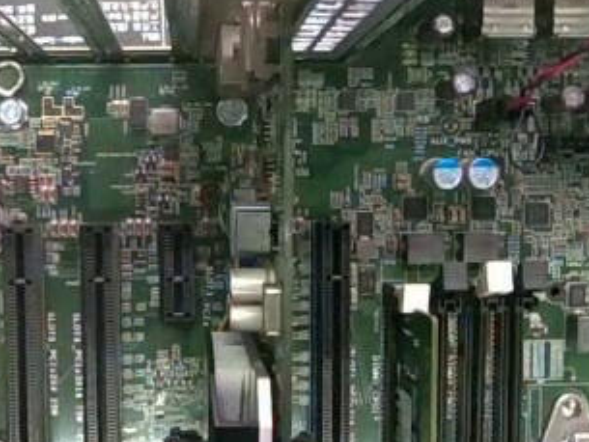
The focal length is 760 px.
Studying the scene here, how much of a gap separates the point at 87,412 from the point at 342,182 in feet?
0.303

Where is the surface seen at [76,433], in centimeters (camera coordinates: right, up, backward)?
(-5.9, -5.7, -19.9)

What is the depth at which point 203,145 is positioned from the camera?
0.203m

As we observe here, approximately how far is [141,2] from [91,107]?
60 millimetres

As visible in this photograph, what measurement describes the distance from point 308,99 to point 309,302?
5.4 centimetres

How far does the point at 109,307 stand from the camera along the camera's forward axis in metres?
0.199

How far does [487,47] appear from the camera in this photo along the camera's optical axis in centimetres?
20.9

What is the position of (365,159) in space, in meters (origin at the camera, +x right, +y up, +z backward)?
(0.019, 0.017, -0.208)

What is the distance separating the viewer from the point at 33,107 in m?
0.196

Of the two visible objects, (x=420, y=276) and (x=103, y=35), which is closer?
(x=103, y=35)

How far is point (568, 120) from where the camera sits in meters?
0.214

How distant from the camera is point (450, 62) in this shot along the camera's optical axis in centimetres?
20.9

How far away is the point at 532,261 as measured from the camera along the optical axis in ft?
0.647

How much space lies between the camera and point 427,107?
0.210m

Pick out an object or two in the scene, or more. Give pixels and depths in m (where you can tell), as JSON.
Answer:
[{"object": "gpu", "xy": [240, 423]}, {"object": "motherboard", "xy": [97, 143], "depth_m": 0.199}]

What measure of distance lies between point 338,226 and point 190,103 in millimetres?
51

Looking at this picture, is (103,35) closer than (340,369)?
Yes
